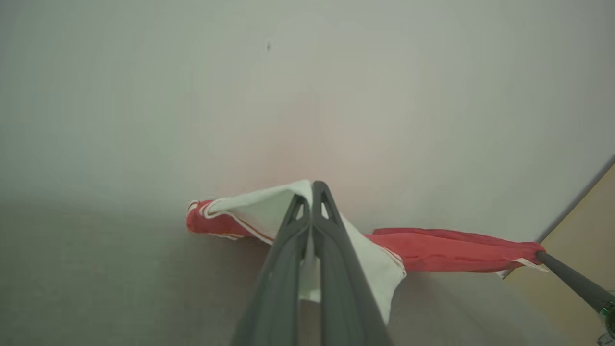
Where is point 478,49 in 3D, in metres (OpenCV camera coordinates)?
(0.351, -0.278, 0.467)

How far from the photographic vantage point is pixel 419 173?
1.907ft

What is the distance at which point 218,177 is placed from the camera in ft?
1.39

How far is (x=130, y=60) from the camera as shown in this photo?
0.998 ft

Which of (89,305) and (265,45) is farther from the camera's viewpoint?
(265,45)

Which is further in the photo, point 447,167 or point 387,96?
point 447,167

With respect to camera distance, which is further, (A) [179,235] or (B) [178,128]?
(B) [178,128]

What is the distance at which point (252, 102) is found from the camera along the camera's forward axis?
38.1cm

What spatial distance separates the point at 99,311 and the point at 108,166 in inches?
10.36

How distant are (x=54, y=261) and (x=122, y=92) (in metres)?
0.24

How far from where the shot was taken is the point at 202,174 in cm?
41.0

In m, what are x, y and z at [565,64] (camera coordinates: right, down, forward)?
(0.659, -0.306, 0.554)

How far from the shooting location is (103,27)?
27.9 cm

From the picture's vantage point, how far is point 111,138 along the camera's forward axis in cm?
33.9

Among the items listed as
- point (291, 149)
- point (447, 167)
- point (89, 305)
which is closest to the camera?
point (89, 305)

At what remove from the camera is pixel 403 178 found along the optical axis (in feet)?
1.87

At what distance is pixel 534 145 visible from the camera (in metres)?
0.67

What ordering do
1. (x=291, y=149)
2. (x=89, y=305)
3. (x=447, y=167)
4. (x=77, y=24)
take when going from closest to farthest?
(x=89, y=305) → (x=77, y=24) → (x=291, y=149) → (x=447, y=167)

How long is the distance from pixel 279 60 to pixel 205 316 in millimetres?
358

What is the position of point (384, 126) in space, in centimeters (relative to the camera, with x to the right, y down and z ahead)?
(15.6, -11.9, 48.2)

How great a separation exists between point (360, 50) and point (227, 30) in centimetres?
21.6

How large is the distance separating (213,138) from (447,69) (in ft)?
1.56

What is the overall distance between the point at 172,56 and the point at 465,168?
706 millimetres
